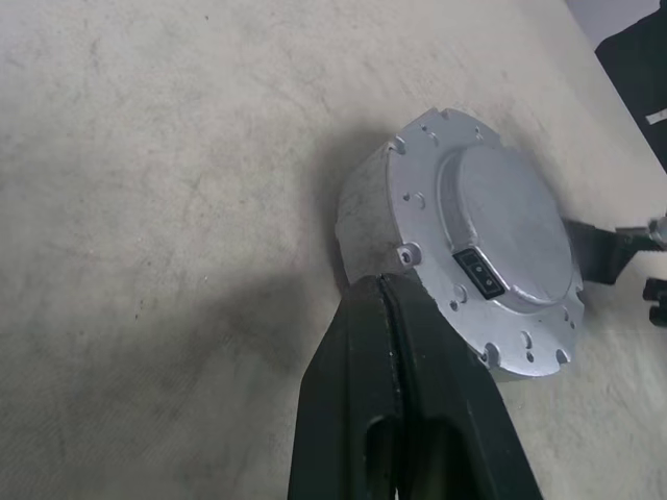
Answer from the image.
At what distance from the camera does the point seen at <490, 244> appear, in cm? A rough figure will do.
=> 12 centimeters, roughly.
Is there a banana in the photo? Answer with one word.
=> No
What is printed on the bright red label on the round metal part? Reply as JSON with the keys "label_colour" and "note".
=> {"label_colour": "black", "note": "The label is black, not red, with small pale markings."}
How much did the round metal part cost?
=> The photo can't show what it cost.
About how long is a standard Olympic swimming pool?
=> 50 metres
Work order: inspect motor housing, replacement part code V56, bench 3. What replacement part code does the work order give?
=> V56
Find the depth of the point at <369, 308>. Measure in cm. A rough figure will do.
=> Estimated at 8 centimeters.
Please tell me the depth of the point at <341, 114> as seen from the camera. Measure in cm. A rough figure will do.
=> The depth is 17 centimeters.
